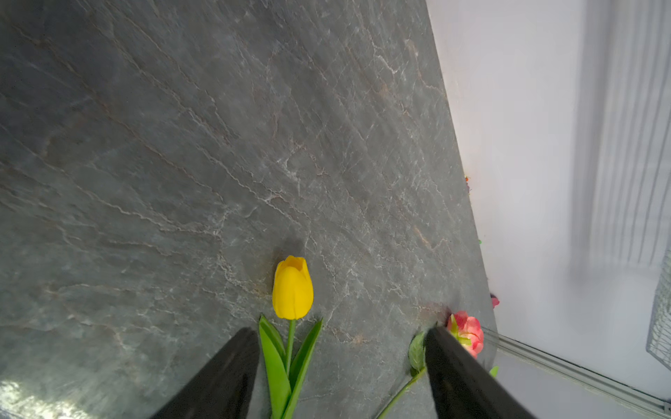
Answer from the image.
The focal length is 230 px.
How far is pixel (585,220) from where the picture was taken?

430 millimeters or so.

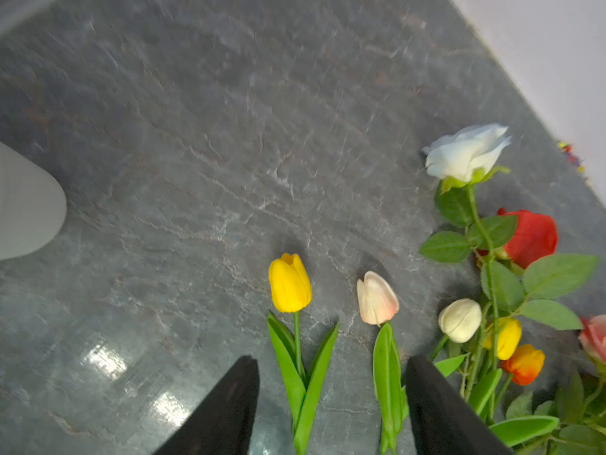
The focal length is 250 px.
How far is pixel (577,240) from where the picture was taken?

327 millimeters or so.

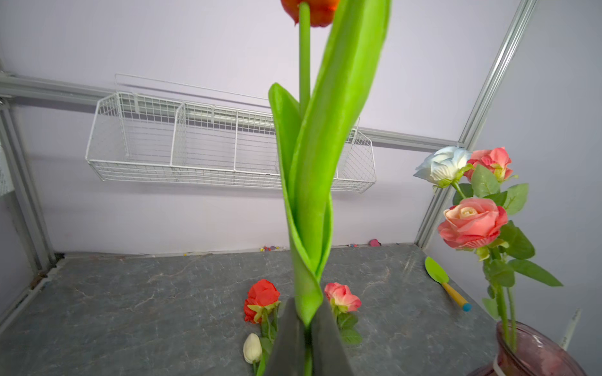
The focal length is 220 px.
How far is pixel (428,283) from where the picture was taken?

701 millimeters or so.

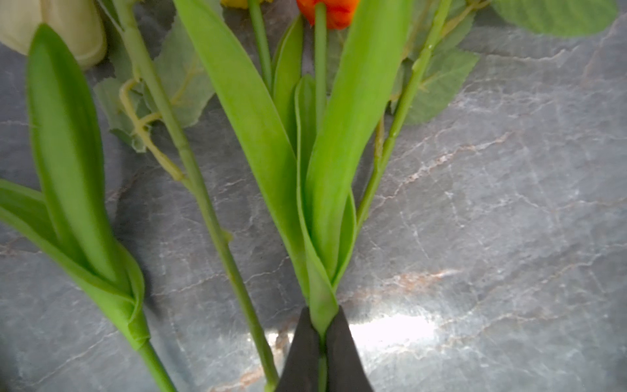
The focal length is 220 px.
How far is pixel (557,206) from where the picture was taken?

113 millimeters or so.

